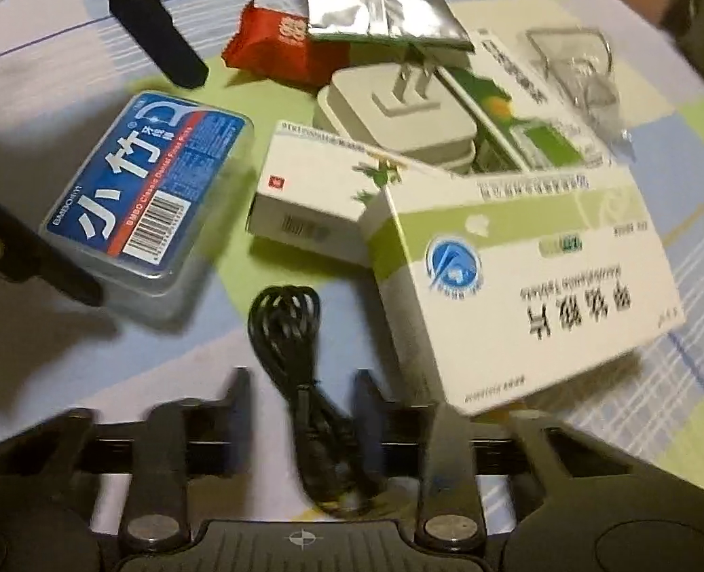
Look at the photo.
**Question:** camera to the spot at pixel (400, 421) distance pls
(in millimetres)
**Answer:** Depth: 102 mm.

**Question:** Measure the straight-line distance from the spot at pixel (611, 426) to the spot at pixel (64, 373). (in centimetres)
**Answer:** Roughly 21 cm.

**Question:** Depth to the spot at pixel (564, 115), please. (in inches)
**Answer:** Roughly 9 in.

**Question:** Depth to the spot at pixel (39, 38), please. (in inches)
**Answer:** It's 9 in away.

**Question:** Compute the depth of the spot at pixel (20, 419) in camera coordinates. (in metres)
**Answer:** It's about 0.14 m away.

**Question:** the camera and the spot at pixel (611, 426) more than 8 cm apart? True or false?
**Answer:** true

